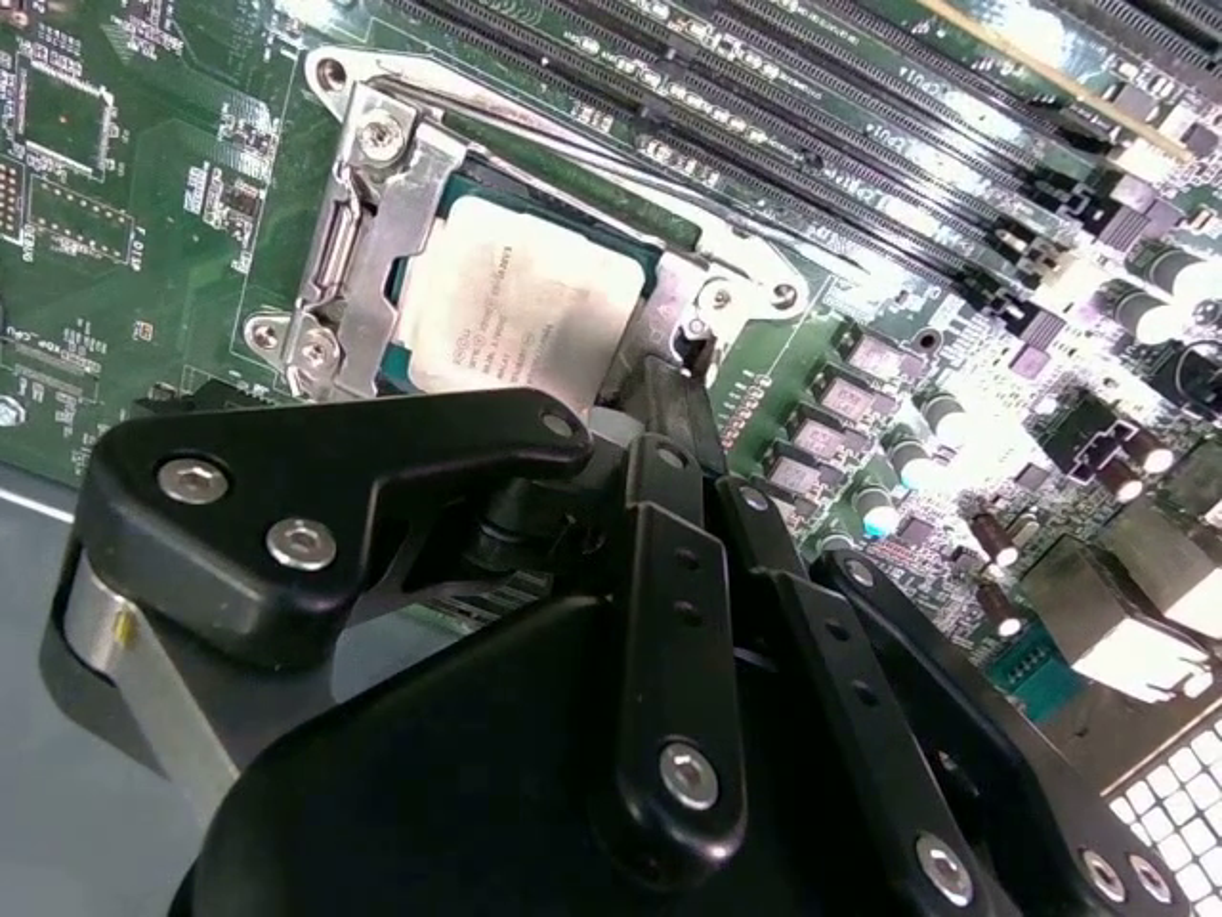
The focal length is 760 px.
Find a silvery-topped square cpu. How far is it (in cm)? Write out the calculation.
Position in the image: (516, 297)
Opposite edges: (403, 279), (616, 345)
Apparent span = sqrt((616 - 403)^2 + (345 - 279)^2) = 223 px
Real span: about 4.4 cm
Distance = focal length * real span / apparent span = 760 * 4.4 / 223 = 15.0 cm
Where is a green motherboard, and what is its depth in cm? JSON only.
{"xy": [115, 249], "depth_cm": 15.7}
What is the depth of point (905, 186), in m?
0.141
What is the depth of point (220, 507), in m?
0.073
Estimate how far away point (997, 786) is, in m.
0.094
